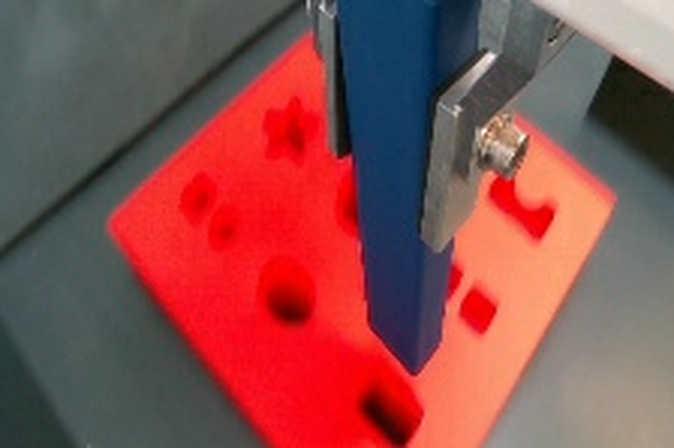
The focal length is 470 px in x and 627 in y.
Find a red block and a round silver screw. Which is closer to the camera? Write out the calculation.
Red block: pixel (245, 236), depth: about 28.5 cm
Round silver screw: pixel (500, 145), depth: about 11.4 cm
Depths: 11.4 < 28.5
Closer: round silver screw
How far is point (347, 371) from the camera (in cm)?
25.5
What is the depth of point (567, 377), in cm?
31.0
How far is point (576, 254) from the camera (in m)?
0.289
